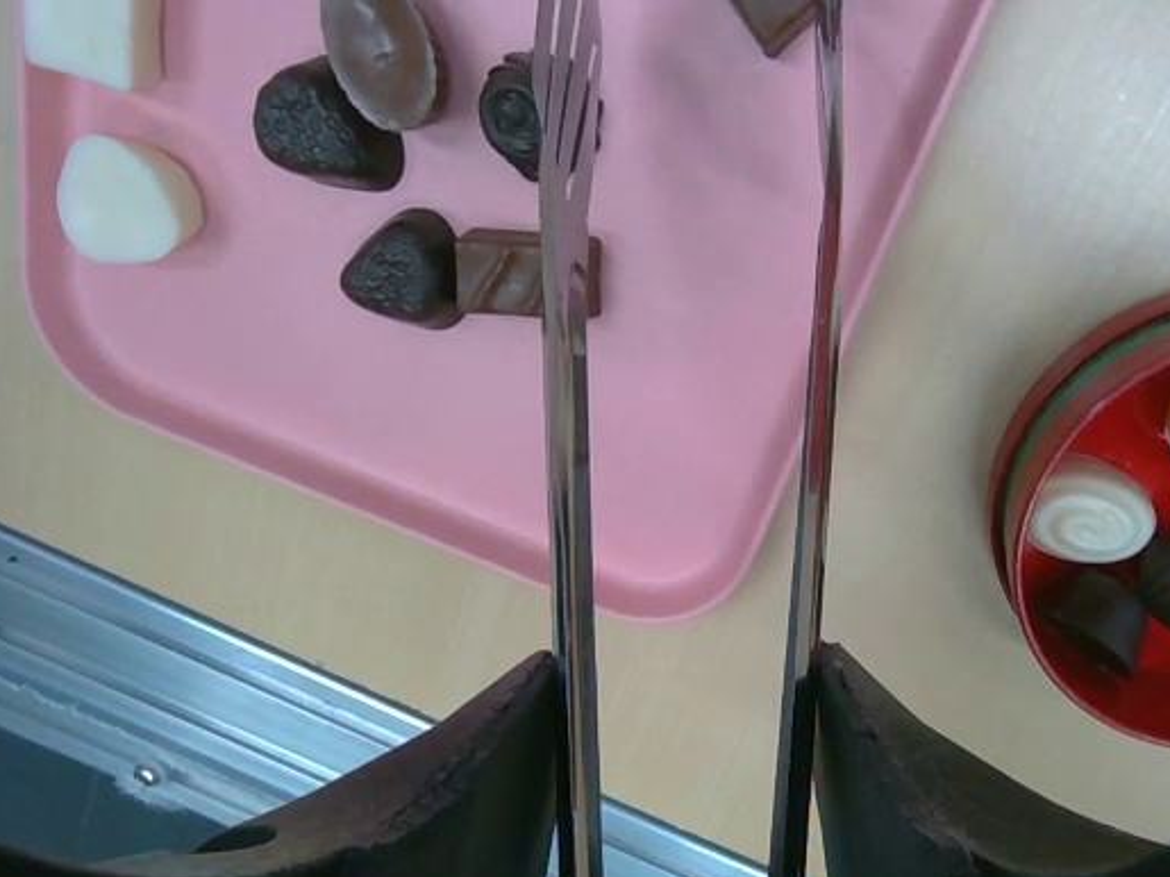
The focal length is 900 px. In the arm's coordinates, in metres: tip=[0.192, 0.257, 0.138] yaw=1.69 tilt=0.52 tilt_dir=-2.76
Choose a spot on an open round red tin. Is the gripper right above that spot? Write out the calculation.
Open round red tin: pixel (1025, 489)
Spot straight below the gripper: (761, 480)
Error right in the image: about 0.065 m
Error up in the image: about 0.007 m
Image right, in the arm's axes = (cos(yaw), sin(yaw)) = (cos(1.69), sin(1.69)) = (-0.119, 0.993)
Image up, in the arm's axes = (-sin(yaw), cos(yaw)) = (-0.993, -0.119)
Move = error right * image right + error up * image up = 0.065 * (-0.119, 0.993) + 0.007 * (-0.993, -0.119) = (-0.015, 0.064) m
Goal = tip + move = (0.192, 0.257) + (-0.015, 0.064) = (0.177, 0.321) m
Length of the move = sqrt((-0.015)^2 + 0.064^2) = 0.066 m
Lined up (within 0.02 m)? 0.066 >= 0.02, so no
